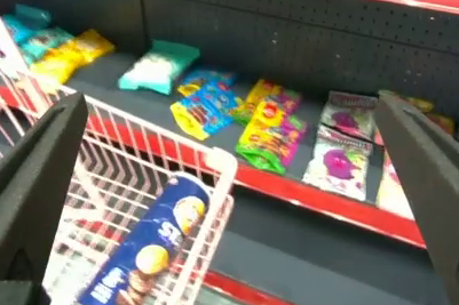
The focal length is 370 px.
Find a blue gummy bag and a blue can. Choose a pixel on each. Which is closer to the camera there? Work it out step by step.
Blue gummy bag: pixel (156, 70), depth ~ 85.0 cm
Blue can: pixel (116, 294), depth ~ 41.4 cm
Depths: 41.4 < 85.0
Closer to the camera: blue can
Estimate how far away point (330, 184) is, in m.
0.670
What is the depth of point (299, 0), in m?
0.788
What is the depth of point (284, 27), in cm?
84.2
